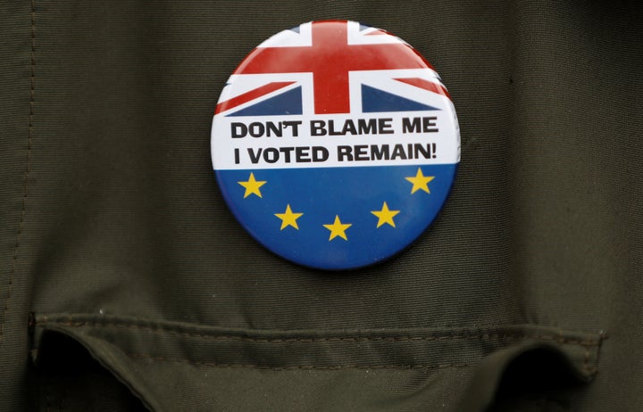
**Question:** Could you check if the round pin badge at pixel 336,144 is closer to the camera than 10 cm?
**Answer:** No.

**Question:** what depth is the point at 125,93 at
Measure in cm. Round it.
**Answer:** About 25 cm.

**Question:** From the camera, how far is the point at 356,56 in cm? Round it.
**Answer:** About 24 cm.

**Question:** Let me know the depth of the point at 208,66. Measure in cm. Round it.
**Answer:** About 25 cm.

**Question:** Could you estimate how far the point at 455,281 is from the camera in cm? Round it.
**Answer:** About 24 cm.

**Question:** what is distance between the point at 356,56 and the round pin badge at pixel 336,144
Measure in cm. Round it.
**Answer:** About 2 cm.

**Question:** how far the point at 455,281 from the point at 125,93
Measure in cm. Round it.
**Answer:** About 9 cm.

